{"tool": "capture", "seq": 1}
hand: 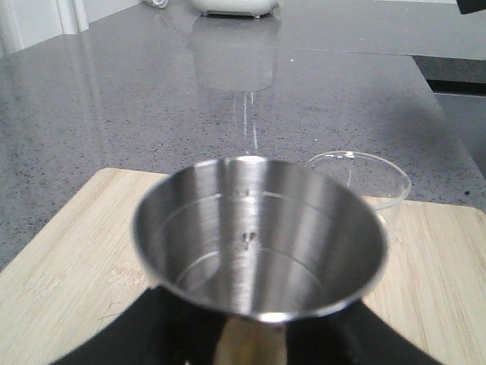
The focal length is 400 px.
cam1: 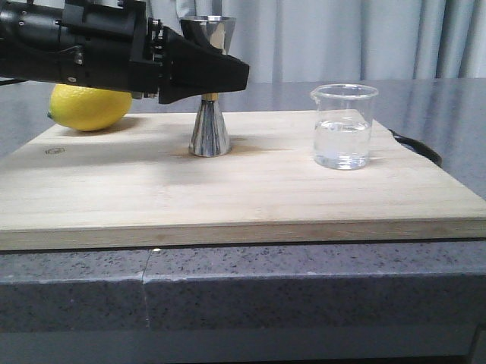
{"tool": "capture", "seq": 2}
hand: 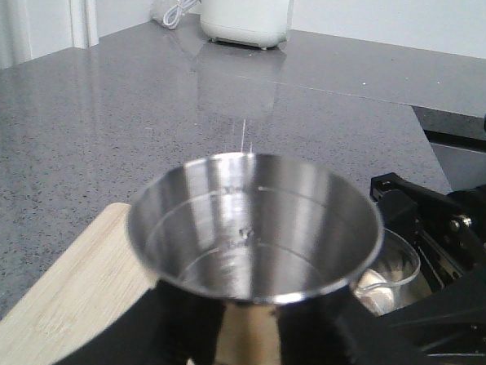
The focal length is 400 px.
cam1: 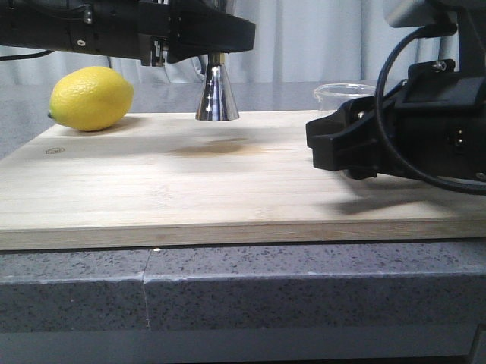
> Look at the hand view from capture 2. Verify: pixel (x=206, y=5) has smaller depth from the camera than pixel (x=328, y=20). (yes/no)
Yes.
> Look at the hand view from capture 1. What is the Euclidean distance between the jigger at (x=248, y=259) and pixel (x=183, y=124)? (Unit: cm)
Best guess: 30.6 cm.
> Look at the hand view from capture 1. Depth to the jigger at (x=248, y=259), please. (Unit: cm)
13.9 cm or so.
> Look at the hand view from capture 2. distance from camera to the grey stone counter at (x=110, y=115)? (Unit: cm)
50.7 cm, roughly.
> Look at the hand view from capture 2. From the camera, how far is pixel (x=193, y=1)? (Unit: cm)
Estimated at 104.4 cm.
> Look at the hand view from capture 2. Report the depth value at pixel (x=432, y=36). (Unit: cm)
About 113.1 cm from the camera.
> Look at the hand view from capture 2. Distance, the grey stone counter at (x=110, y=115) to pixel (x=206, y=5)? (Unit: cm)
Straight line: 50.9 cm.
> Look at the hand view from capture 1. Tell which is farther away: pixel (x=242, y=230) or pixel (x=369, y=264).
Pixel (x=242, y=230) lies farther out.
